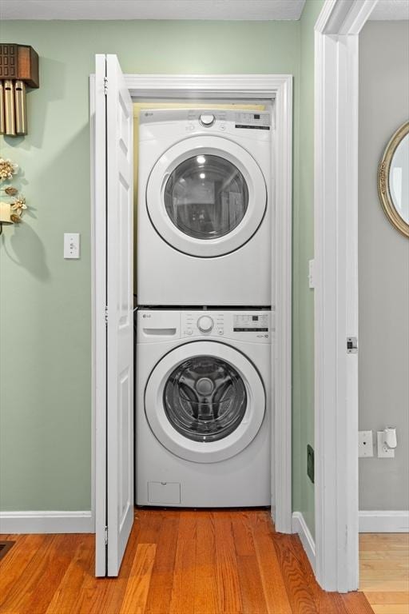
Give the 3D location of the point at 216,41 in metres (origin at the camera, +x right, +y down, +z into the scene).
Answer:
(0.05, -1.23, 2.43)

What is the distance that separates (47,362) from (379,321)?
5.15ft

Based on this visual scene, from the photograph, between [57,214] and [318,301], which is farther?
[57,214]

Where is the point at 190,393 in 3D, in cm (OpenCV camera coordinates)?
(-7, 45, 271)

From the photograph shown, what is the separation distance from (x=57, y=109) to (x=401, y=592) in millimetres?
2466

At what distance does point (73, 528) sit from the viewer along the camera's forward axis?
96.2 inches

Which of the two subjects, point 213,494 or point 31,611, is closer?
point 31,611

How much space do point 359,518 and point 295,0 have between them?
232cm

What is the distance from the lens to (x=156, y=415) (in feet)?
8.55

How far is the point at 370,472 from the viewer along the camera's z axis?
97.3 inches

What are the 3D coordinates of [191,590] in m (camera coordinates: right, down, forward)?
(-0.05, 1.05, 1.94)

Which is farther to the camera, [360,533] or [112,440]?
[360,533]

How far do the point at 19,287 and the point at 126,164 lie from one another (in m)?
0.76

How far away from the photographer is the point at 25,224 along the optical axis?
244cm

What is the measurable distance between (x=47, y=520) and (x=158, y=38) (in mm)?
2292

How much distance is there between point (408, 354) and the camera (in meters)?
2.47

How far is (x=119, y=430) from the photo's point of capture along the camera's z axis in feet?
6.93

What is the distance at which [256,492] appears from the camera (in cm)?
262

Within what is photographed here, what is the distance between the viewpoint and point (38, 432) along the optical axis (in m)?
2.46

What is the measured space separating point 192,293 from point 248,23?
4.21ft

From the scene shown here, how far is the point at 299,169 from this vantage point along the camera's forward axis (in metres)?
2.39
